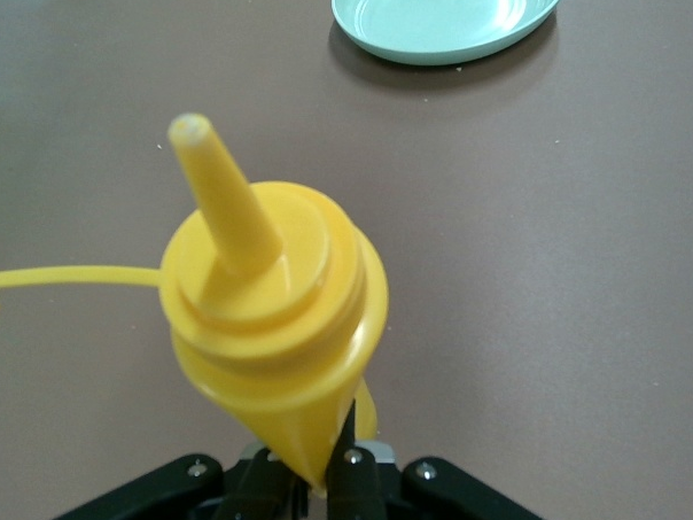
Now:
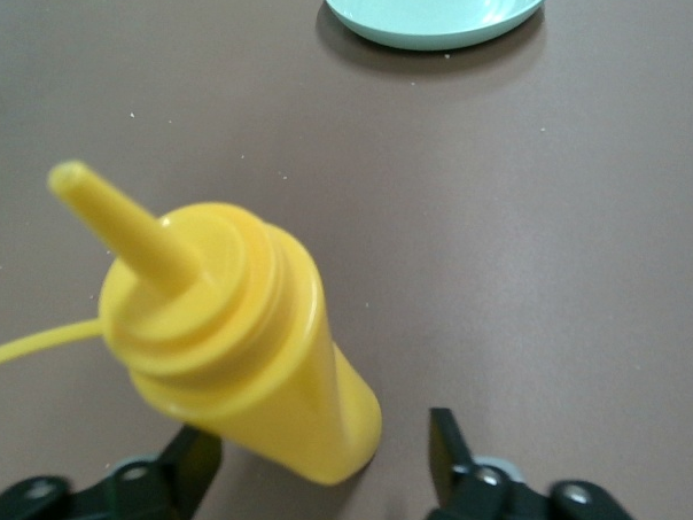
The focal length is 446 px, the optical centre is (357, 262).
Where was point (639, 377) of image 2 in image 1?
[658, 393]
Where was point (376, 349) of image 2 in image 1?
[399, 371]
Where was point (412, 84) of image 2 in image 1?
[425, 101]
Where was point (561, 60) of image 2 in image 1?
[575, 66]
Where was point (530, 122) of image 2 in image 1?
[544, 134]
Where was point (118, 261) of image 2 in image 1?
moved
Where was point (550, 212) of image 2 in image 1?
[565, 228]
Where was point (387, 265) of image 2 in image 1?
[406, 287]
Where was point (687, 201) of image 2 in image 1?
out of view
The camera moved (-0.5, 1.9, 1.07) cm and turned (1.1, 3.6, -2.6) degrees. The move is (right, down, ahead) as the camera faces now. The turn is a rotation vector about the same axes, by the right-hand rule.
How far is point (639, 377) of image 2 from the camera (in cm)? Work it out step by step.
Same point in image 1: (658, 393)
Lens distortion: small
With the camera's turn undone = (658, 393) rotated by (-1.1, -3.6, 2.6) degrees = (614, 410)
Shift in y = 410 - 377 = 33 px
Pixels from centre = 410 - 262 = 148 px
Depth = (focal length × move down - pixels from centre × move ahead) / shift = (446 × 1.9 - 148 × 1.07) / 33 = (847.4 - 158.36) / 33 = 689.04 / 33 = 20.9 cm
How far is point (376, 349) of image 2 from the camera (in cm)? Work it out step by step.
Same point in image 1: (399, 371)
Lens distortion: small
With the camera's turn undone = (399, 371) rotated by (-1.1, -3.6, 2.6) degrees = (366, 381)
Shift in y = 381 - 349 = 32 px
Pixels from centre = 381 - 262 = 119 px
Depth = (focal length × move down - pixels from centre × move ahead) / shift = (446 × 1.9 - 119 × 1.07) / 32 = (847.4 - 127.33) / 32 = 720.07 / 32 = 22.5 cm
